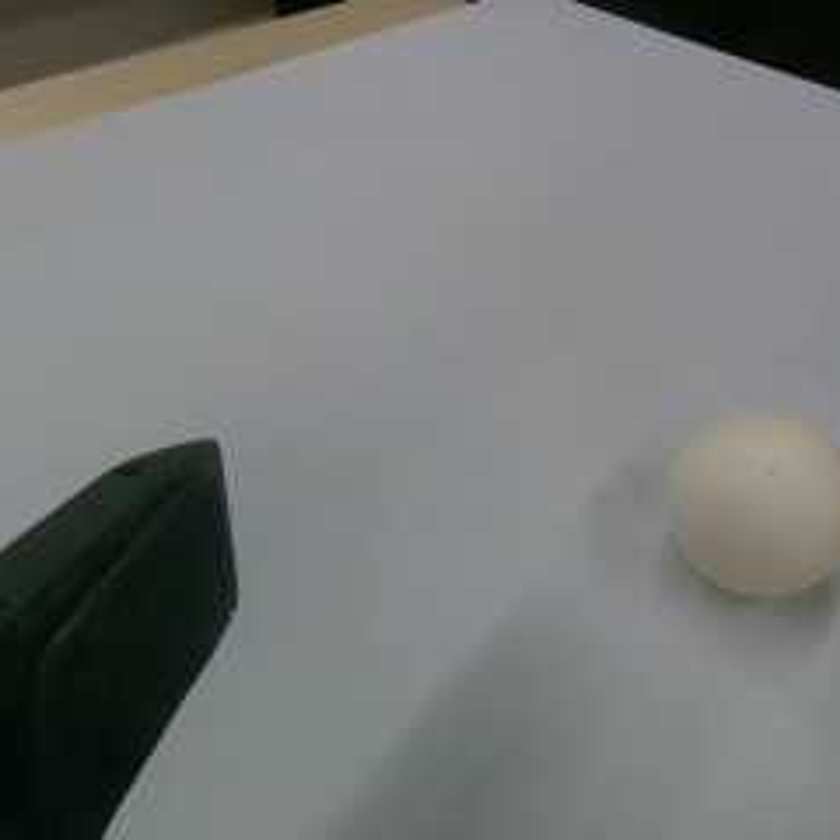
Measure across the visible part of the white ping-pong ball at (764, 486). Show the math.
True size ≈ 3.7 cm
Opposite edges: (764, 414), (764, 596)
Size in pixels = 596 - 414 = 182 px
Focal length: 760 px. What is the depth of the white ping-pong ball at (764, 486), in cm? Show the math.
Distance from the camera = focal length · true size / size in pixels = 760 · 3.7 / 182 = 15.5 cm
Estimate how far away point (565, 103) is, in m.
0.349
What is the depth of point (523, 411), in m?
0.210
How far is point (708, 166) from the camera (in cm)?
31.5
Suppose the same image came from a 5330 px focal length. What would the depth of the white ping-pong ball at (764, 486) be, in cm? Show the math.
Distance from the camera = focal length · true size / size in pixels = 5330 · 3.7 / 182 = 108.4 cm
